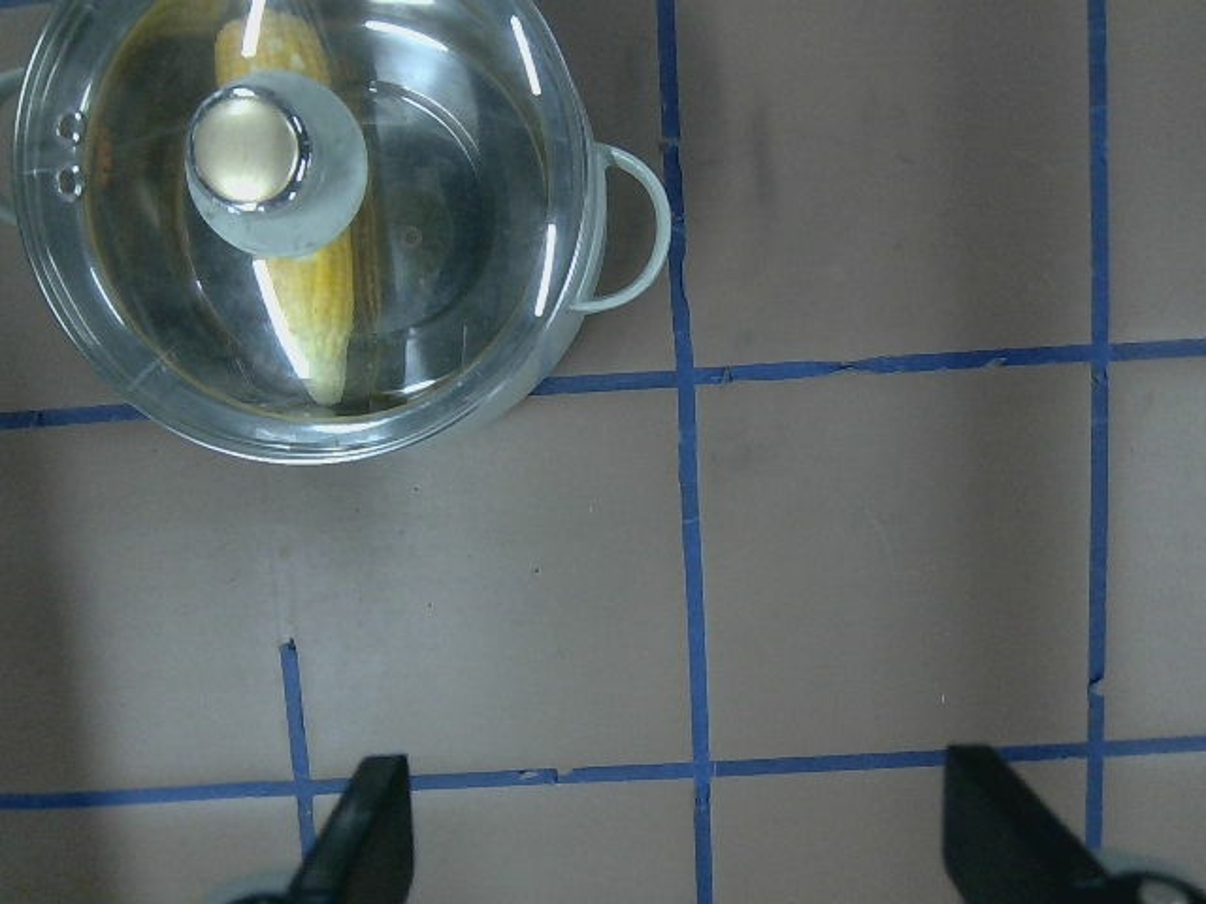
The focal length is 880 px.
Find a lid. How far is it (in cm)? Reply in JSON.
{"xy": [304, 211], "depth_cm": 31.9}
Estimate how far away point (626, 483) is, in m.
0.509
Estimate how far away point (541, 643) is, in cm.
52.1
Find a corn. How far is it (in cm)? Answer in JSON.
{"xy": [308, 292], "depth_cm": 40.8}
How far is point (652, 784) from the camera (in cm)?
53.0
